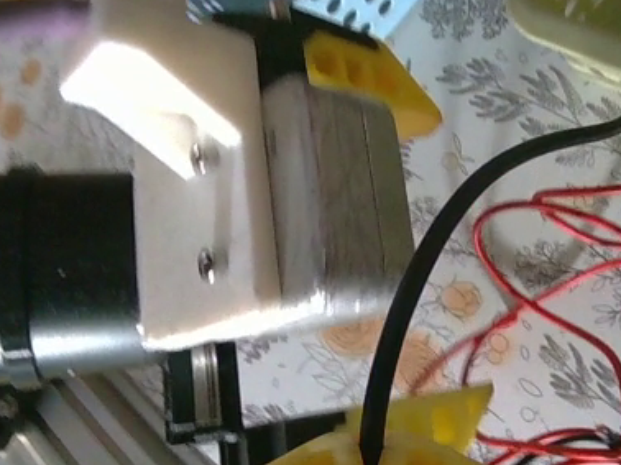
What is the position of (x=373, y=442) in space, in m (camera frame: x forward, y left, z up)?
(0.085, -0.008, -0.028)

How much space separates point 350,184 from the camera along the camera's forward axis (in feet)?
0.363

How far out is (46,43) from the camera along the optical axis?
0.479 metres

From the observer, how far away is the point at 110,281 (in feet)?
0.532

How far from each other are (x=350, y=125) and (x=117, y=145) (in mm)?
341

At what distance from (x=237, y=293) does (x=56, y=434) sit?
367 millimetres

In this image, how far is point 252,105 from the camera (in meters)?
0.112

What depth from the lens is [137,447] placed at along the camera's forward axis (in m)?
0.384

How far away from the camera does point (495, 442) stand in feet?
0.875

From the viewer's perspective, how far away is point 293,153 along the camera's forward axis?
0.354 ft

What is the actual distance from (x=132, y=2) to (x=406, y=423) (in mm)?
124

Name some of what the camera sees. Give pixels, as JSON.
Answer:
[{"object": "black cable", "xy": [424, 252]}]

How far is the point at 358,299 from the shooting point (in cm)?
10.8

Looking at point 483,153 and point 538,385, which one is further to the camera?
point 483,153

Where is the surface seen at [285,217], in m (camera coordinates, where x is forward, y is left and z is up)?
(0.108, 0.004, 0.002)

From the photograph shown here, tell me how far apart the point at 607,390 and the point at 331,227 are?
19.9cm

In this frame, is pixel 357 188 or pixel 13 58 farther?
pixel 13 58

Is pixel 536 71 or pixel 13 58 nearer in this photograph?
pixel 536 71
